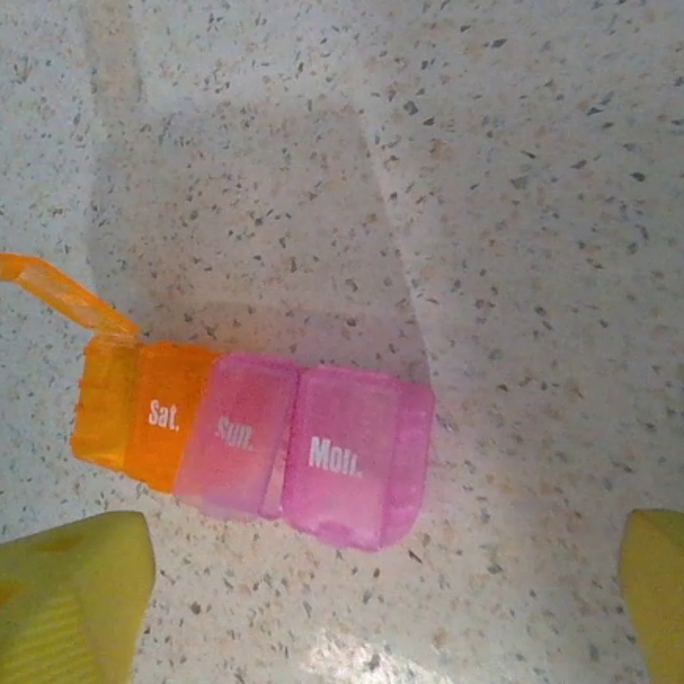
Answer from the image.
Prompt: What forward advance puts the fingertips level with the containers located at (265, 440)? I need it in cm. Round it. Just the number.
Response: 5

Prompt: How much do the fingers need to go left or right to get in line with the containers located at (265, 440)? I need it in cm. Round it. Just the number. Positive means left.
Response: +3

